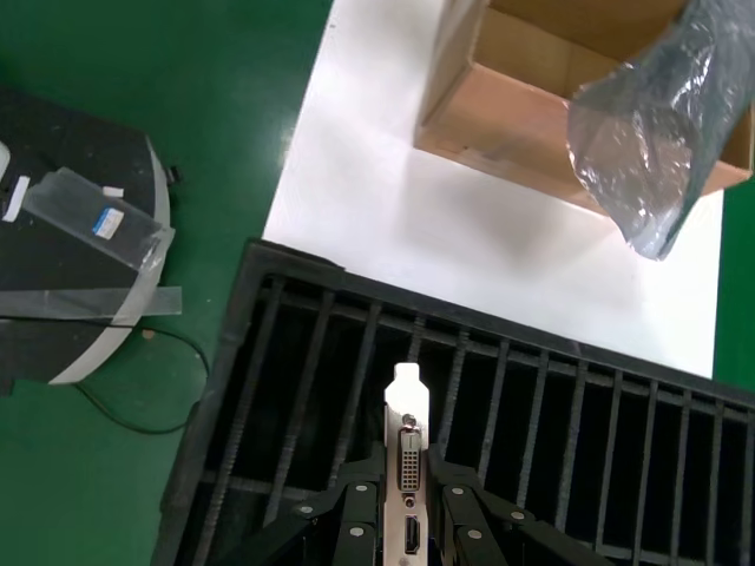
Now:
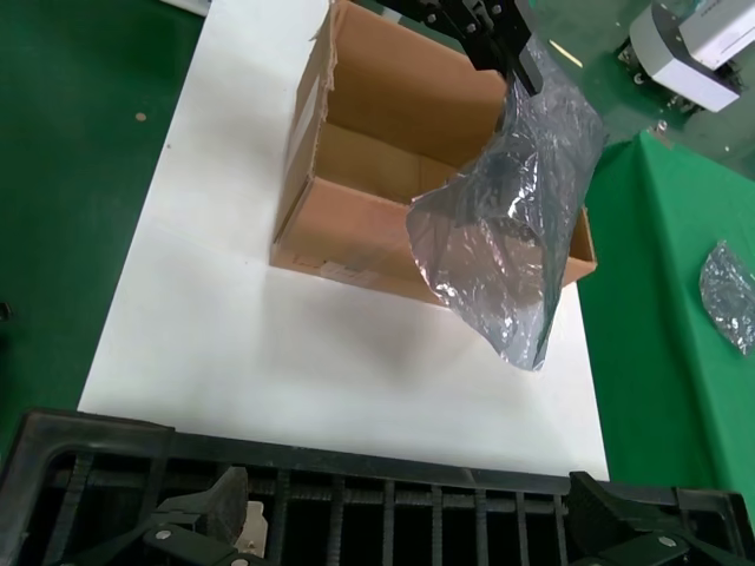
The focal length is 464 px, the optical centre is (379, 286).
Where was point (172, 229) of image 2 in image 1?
[332, 107]
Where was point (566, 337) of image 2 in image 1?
[697, 250]
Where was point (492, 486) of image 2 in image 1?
[596, 360]
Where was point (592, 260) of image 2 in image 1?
[748, 167]
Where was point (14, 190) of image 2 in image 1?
[178, 64]
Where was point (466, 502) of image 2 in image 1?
[569, 371]
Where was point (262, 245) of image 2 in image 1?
[407, 127]
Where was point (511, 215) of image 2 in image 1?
[673, 106]
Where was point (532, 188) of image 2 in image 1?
[700, 81]
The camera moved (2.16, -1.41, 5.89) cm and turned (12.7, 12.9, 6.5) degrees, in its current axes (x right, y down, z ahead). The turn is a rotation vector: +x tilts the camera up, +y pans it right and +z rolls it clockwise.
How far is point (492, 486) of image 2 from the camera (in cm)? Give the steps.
In image 1: (596, 360)
Lens distortion: small
Without the rotation = (596, 360) rotated by (-12.7, -12.9, -6.5) degrees = (499, 442)
Disparity in y = 442 − 486 = -44 px
Pixels from centre = 442 − 286 = 156 px
Depth = (focal length × move down − pixels from centre × move ahead) ÷ disparity = (464 × (-1.41) − 156 × 5.89) ÷ (-44) = (-654.24 − 918.84) ÷ (-44) = -1573.08 ÷ (-44) = 35.8 cm
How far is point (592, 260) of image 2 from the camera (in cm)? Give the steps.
In image 1: (748, 167)
Lens distortion: small
Without the rotation = (748, 167) rotated by (-12.7, -12.9, -6.5) degrees = (585, 252)
Disparity in y = 252 − 260 = -8 px, too small to triangulate
Depth ≈ 47.4 cm
